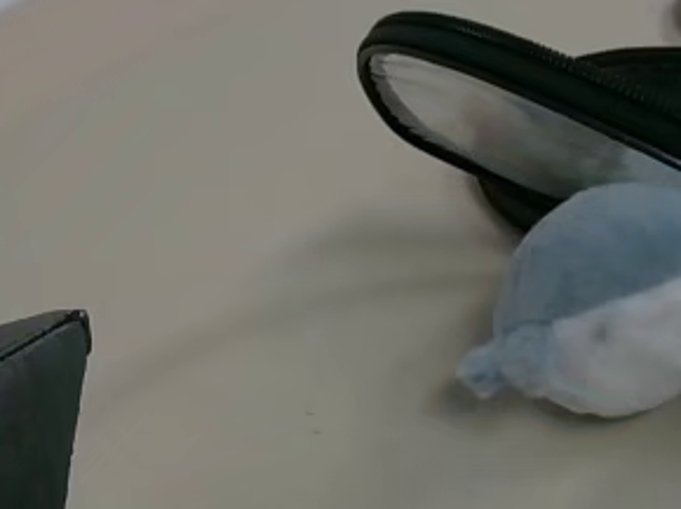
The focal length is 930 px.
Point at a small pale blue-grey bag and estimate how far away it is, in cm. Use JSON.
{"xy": [611, 331], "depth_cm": 21.3}
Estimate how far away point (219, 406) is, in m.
0.286
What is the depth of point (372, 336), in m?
0.298
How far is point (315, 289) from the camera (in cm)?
32.1
